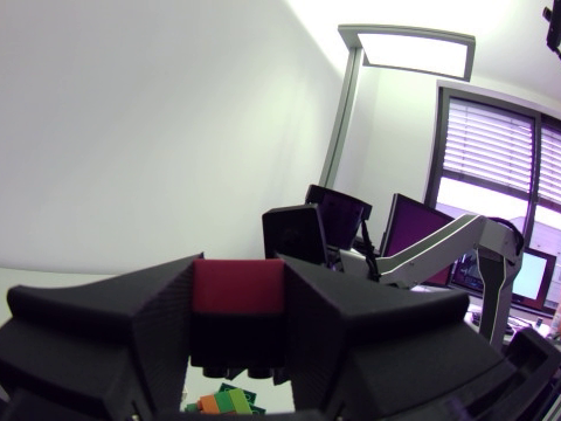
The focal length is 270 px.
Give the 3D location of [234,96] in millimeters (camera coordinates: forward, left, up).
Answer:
(859, 153, 398)

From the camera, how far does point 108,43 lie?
45.5 cm

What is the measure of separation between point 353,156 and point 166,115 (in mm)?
1633

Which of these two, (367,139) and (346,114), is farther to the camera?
(367,139)

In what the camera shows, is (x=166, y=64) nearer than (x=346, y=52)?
Yes

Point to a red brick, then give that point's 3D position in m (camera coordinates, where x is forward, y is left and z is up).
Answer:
[239, 284], at (0.089, 0.014, -0.026)

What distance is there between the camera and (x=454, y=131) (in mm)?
1987

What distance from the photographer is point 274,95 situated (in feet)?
3.358

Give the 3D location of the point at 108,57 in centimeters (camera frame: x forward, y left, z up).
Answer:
(47.1, 41.3, 37.6)

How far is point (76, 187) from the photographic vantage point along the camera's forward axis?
0.508 metres

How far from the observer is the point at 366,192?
2.238m

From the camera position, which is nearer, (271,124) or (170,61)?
(170,61)

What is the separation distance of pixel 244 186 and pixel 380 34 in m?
0.886

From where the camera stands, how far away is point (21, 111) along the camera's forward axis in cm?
33.4

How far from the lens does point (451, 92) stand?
191.3cm

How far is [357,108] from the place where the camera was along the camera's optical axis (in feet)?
6.285

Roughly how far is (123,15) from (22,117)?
365 millimetres

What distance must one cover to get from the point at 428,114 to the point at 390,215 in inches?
53.72
